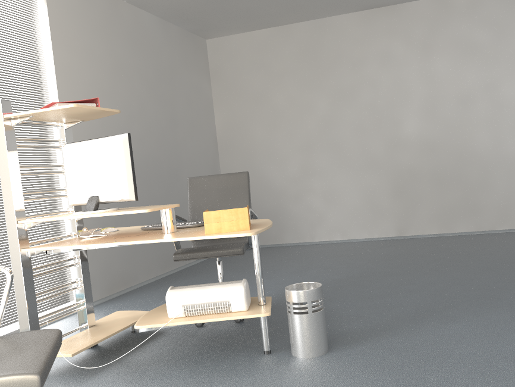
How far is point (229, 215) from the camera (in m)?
2.794
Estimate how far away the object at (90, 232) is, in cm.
334.0
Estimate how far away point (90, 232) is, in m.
3.220
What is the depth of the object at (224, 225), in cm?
282.6
